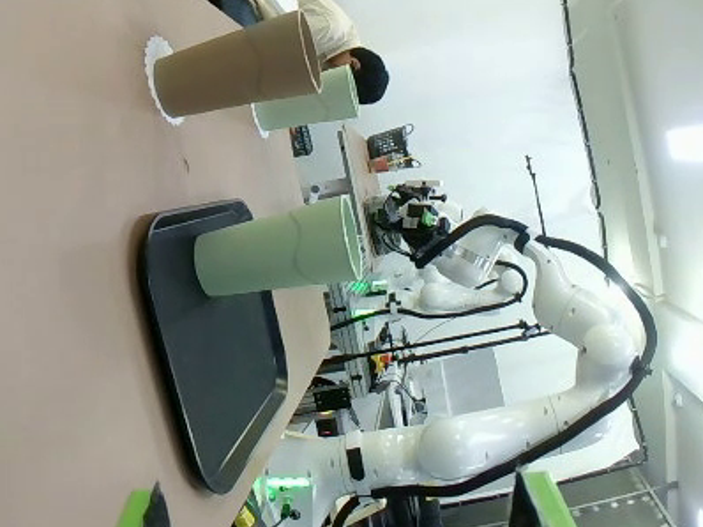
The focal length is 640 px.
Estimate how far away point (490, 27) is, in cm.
346.7
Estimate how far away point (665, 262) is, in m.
3.922
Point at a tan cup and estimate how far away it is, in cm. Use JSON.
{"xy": [257, 62], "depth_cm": 57.8}
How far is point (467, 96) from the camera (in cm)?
356.9
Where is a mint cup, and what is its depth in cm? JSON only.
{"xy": [308, 246], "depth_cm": 60.0}
